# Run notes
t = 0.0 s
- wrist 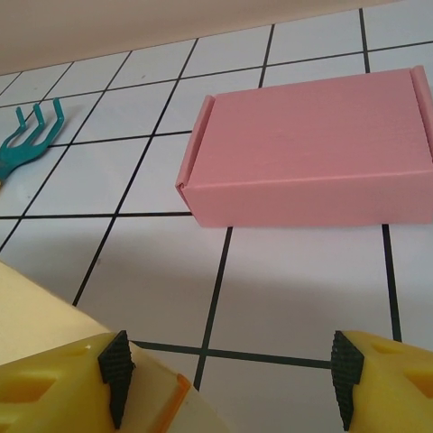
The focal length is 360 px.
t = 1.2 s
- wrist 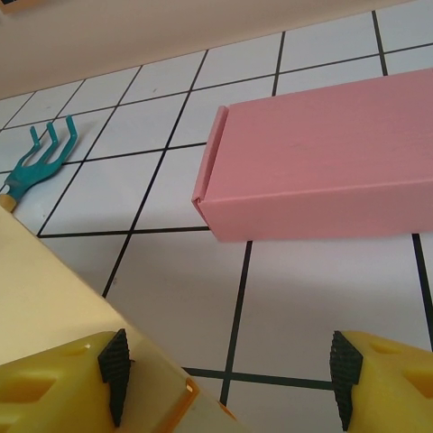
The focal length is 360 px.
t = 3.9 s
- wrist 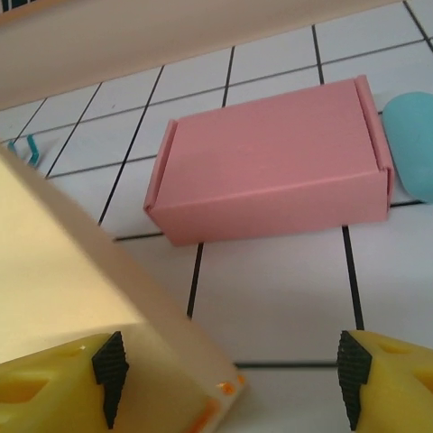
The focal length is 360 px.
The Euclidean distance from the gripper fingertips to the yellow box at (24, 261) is 7.4cm.
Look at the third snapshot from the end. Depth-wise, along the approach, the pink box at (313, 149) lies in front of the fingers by 14.5cm.
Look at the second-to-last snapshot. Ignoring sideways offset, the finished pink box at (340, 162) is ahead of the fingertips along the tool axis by 12.7cm.
